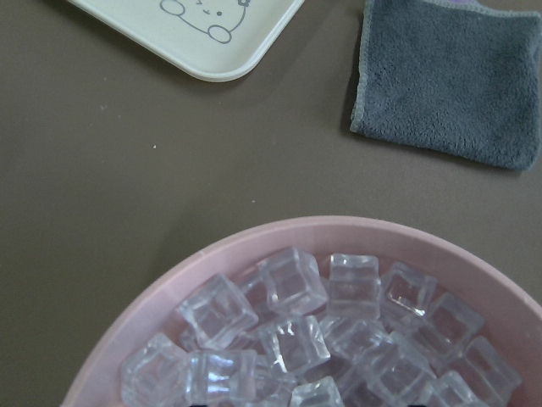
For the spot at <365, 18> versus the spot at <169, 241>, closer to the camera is the spot at <169, 241>.
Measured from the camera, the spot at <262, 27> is eleven inches away.
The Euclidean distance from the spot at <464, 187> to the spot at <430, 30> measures five inches.
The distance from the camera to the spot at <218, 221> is ten inches.
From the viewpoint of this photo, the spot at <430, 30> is eleven inches away.
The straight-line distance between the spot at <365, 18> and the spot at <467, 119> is four inches.
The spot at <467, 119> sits ten inches from the camera.
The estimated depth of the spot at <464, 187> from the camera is ten inches.
